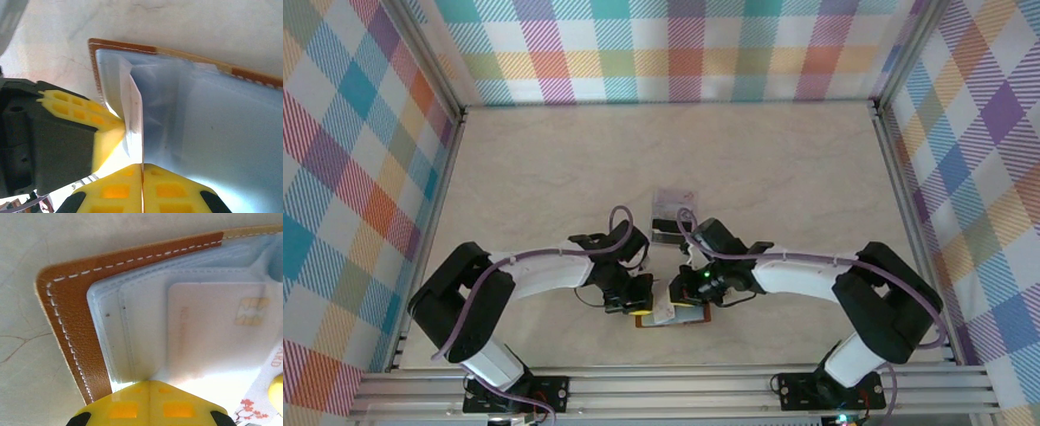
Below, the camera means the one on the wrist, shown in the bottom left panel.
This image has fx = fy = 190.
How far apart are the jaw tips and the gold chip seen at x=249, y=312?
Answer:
roughly 57mm
